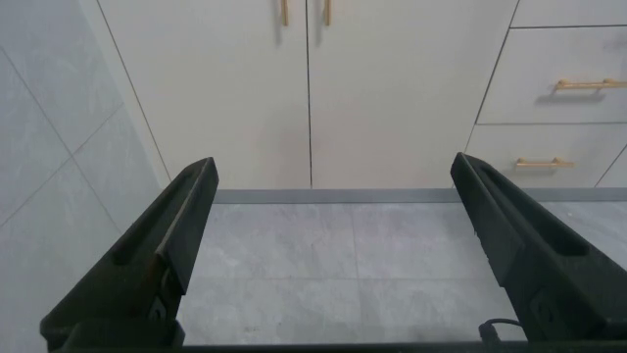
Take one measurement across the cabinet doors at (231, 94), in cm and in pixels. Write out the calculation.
True size ~ 40.0 cm
Edges: (137, 94), (307, 94)
Size in pixels = 307 - 137 = 170 px
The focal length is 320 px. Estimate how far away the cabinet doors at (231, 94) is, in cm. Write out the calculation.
Depth = focal length * true size / size in pixels = 320 * 40.0 / 170 = 75.3 cm
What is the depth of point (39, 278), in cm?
51.5
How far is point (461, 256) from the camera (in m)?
0.894
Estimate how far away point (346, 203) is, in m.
1.059
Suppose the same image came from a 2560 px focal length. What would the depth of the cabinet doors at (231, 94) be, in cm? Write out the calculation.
Depth = focal length * true size / size in pixels = 2560 * 40.0 / 170 = 602.4 cm
